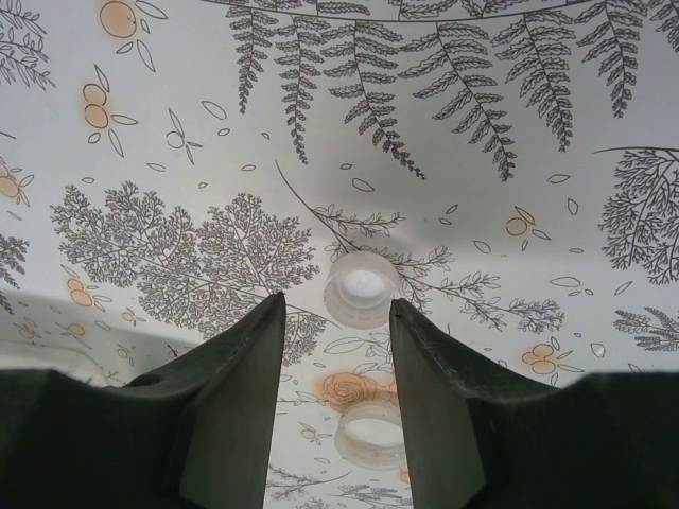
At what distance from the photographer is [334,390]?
21.1 cm

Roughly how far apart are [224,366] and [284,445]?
0.181 m

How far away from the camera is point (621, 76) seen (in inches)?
4.92

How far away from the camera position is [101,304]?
0.207 m

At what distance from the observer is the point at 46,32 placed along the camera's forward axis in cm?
14.5

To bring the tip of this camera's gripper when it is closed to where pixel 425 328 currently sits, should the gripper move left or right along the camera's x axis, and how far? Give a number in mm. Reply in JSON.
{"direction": "right", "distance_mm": 24}

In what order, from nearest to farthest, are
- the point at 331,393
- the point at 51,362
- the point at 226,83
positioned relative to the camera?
the point at 226,83 → the point at 331,393 → the point at 51,362

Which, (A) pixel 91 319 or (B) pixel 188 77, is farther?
(A) pixel 91 319

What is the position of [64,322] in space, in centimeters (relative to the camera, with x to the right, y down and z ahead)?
(-14.6, 3.7, 21.8)

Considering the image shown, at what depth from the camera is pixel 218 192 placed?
0.542 ft

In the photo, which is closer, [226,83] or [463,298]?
[226,83]

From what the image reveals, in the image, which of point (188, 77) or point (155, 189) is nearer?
point (188, 77)

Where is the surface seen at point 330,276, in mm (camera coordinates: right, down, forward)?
(-5, 10, 172)

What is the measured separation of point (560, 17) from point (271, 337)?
124mm

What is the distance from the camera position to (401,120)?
14.1 cm

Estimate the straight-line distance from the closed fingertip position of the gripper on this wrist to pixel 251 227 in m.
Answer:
0.051

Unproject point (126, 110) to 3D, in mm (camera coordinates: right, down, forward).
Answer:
(-80, -53, 154)

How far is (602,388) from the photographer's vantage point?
0.111 feet

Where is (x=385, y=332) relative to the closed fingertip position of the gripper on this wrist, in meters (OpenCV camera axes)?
(0.022, 0.017, 0.038)

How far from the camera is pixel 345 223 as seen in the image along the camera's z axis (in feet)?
0.536

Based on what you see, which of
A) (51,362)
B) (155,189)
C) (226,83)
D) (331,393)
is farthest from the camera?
(51,362)

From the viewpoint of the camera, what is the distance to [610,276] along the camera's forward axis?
0.157m

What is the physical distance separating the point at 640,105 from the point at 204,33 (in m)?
0.141

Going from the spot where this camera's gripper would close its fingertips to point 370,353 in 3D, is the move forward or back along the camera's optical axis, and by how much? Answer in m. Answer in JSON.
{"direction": "forward", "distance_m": 0.046}

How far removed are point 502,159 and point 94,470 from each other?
13.9 centimetres

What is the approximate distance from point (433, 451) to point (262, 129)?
4.65 inches
